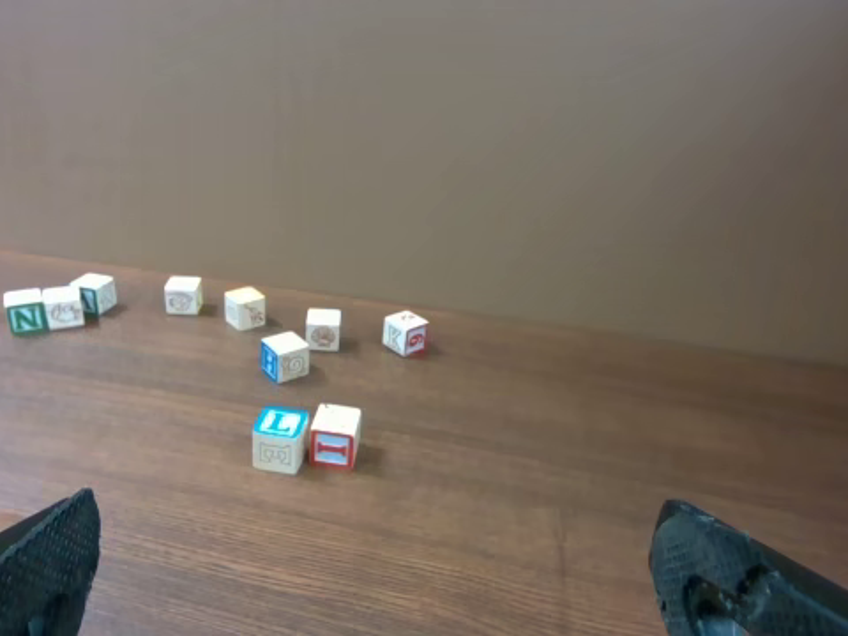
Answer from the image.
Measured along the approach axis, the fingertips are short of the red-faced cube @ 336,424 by 245 millimetres.
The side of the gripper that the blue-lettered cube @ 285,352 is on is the left.
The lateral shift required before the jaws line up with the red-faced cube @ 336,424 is 28 millimetres to the left.
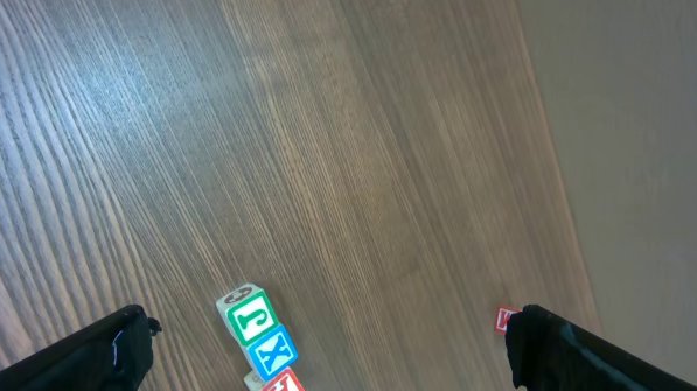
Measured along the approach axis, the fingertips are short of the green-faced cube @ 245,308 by 125 millimetres.
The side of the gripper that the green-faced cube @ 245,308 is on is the left.
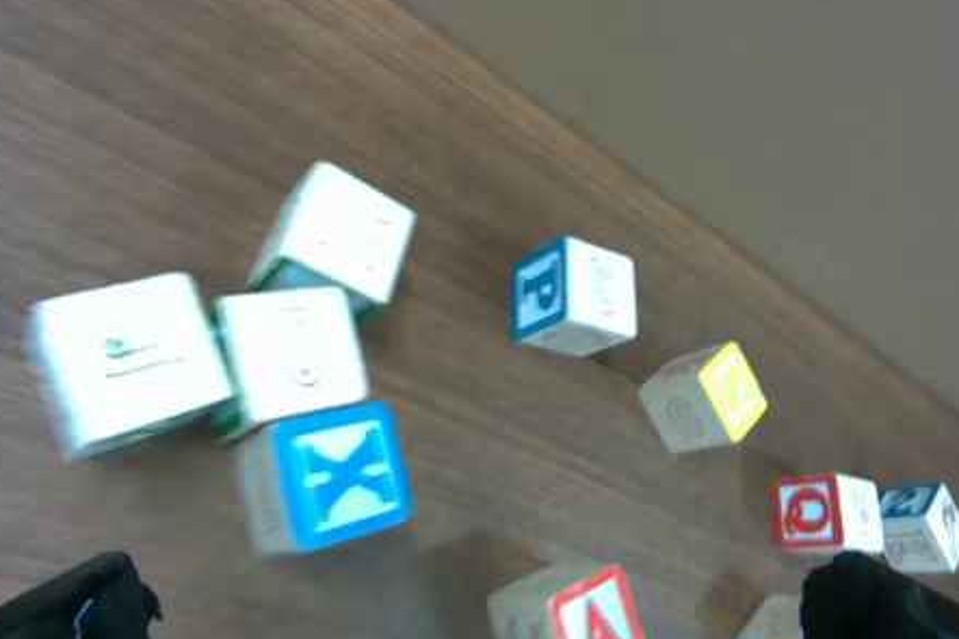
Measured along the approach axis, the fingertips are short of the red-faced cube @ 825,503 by 157 millimetres.
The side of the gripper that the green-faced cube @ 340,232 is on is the left.
